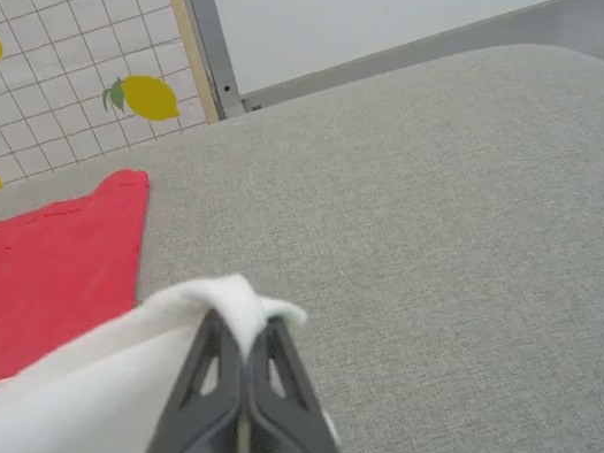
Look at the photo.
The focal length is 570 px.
Q1. How far into the scene is point (289, 53), counting from the camera? Give it in cm. Round it.
A1. 116 cm

Q2. When you look at this picture and think about how far things are from the camera, which would you say is nearer, point (548, 408) or point (506, 129)?
A2. point (548, 408)

Q3. Tell me by how much point (148, 17) is farther from the camera than point (414, 84). Give it in cm. Round it.
A3. 39 cm

Q4. Would point (138, 109) be farther from the viewpoint than point (281, 47)? True or false?
A4. false

